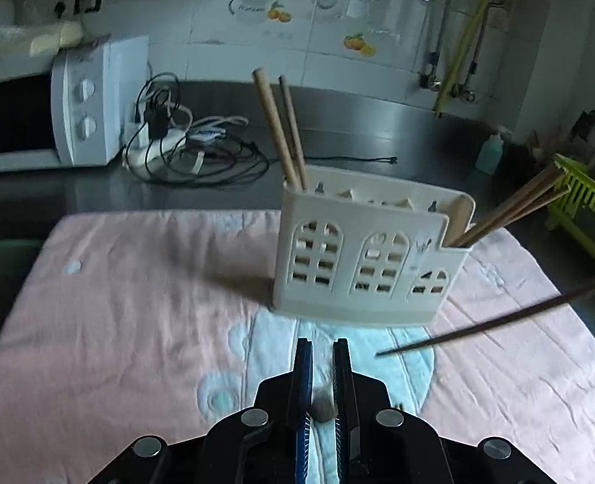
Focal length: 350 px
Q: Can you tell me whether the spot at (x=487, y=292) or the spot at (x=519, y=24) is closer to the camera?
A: The spot at (x=487, y=292)
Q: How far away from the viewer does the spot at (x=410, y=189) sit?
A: About 34 cm
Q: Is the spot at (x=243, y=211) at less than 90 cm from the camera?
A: Yes
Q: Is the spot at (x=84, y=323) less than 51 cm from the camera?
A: Yes
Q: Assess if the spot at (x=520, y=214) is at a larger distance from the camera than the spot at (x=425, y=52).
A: No
